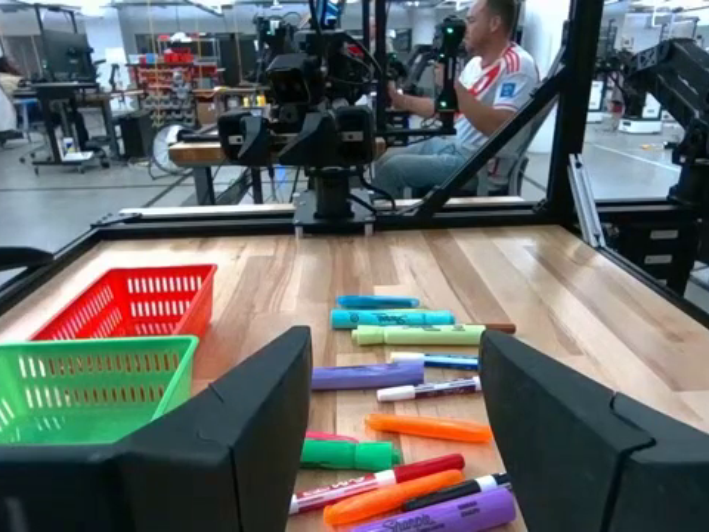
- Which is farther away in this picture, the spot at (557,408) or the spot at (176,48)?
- the spot at (176,48)
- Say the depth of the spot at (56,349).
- approximately 0.35 m
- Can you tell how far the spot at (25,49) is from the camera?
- approximately 4.40 m
